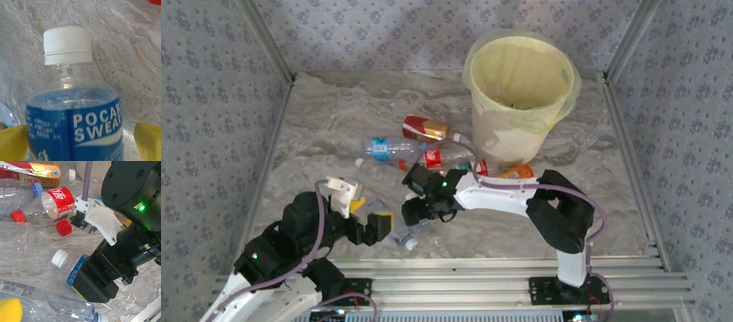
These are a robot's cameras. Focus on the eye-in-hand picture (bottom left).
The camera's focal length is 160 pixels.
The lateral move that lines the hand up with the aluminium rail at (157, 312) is 12.5 centimetres right.
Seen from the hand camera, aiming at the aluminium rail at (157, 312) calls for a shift down.
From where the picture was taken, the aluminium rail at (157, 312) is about 34.3 centimetres away.
